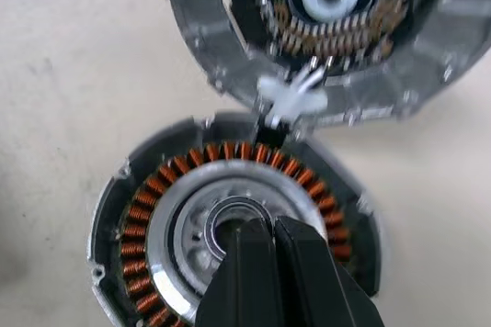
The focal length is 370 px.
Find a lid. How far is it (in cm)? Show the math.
Position in the image: (392, 34)
Edge pixels: (188, 47), (489, 47)
Apparent size = 489 - 188 = 301 px
Actual size: about 8.8 cm
Depth = focal length * actual size / apparent size = 370 * 8.8 / 301 = 10.8 cm
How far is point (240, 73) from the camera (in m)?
0.12
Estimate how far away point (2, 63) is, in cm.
17.3
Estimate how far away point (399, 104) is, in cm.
12.0
